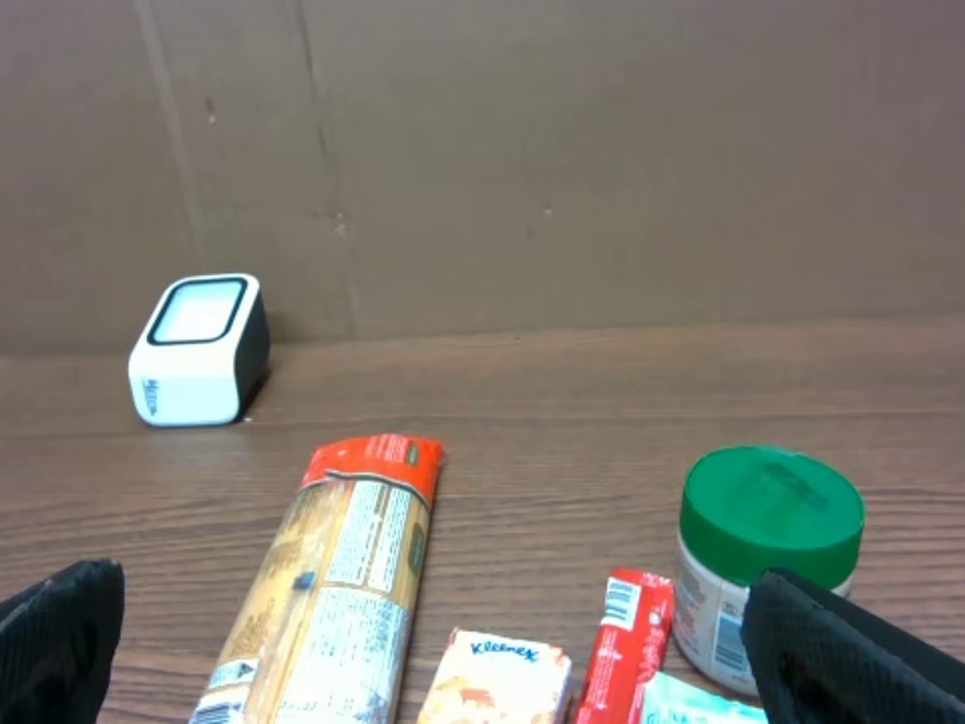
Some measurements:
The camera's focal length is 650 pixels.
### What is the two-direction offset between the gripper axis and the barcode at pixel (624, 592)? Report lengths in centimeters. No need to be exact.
The alignment correction needed for the barcode at pixel (624, 592) in the end effector's frame is 9 centimeters right and 16 centimeters down.

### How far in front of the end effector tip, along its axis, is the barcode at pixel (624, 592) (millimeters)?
168 millimeters.

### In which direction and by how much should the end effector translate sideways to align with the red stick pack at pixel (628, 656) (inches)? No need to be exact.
For the red stick pack at pixel (628, 656): 3 inches right.

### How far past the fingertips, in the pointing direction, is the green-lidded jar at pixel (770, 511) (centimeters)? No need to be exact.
13 centimeters.

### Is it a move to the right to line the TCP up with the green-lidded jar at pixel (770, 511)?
yes

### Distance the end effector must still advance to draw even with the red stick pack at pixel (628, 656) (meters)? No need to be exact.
0.13 meters along the approach axis.

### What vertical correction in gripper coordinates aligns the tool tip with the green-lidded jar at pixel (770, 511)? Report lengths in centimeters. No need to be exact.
In the tool frame, the vertical correction needed to align with the green-lidded jar at pixel (770, 511) is 9 centimeters down.

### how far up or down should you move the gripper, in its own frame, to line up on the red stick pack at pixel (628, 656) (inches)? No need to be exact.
For the arm to point straight at the red stick pack at pixel (628, 656), its up/down shift in the gripper's frame is 6 inches down.

